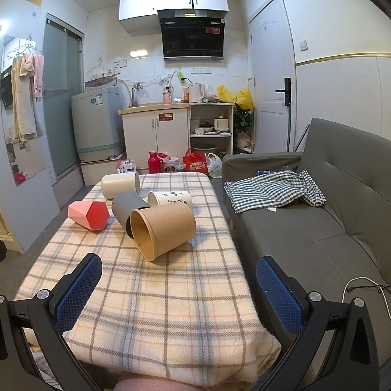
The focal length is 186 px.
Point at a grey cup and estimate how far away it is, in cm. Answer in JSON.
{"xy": [128, 212], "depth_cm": 33.1}
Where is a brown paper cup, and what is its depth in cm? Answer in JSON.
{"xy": [163, 233], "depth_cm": 27.6}
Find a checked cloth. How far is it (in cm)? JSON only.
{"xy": [274, 188], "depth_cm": 86.8}
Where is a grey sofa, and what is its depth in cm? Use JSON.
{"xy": [330, 217], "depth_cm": 68.8}
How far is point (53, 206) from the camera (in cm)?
139.6
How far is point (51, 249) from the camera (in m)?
0.321
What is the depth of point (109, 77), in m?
1.805
